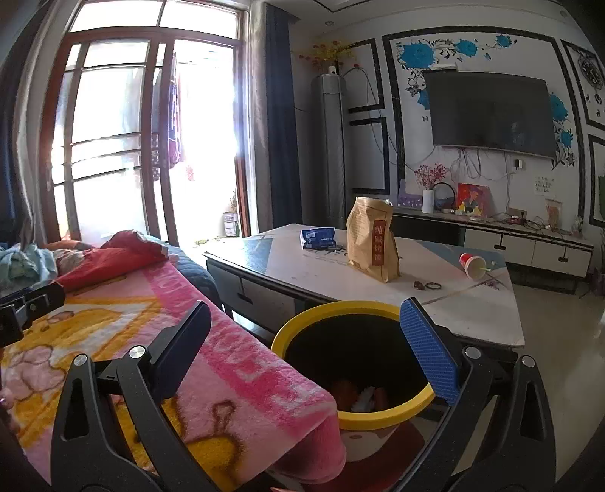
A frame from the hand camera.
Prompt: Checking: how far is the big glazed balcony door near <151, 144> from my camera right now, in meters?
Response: 1.34 m

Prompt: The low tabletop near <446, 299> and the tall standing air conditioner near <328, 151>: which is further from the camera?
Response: the tall standing air conditioner

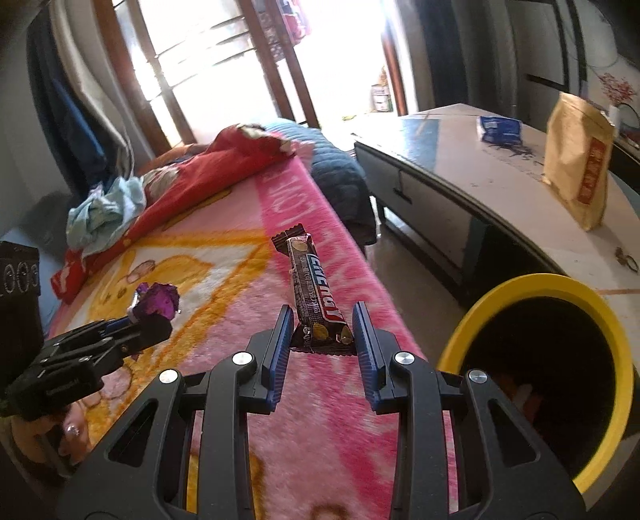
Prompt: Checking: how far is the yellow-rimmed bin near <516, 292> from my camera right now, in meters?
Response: 0.21 m

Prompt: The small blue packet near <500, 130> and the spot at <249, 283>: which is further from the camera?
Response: the small blue packet near <500, 130>

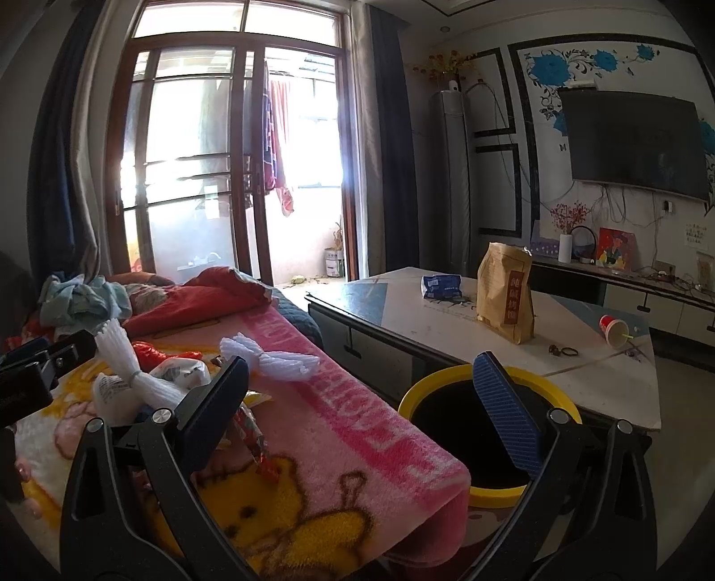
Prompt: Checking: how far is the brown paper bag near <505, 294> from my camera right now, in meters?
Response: 0.65 m

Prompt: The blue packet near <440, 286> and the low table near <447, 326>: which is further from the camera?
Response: the blue packet

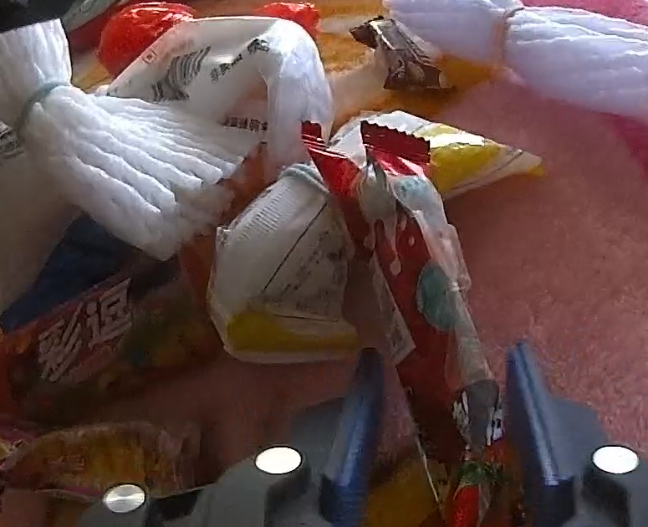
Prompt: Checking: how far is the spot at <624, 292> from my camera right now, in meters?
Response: 0.12 m

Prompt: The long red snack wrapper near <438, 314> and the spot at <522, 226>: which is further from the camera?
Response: the spot at <522, 226>

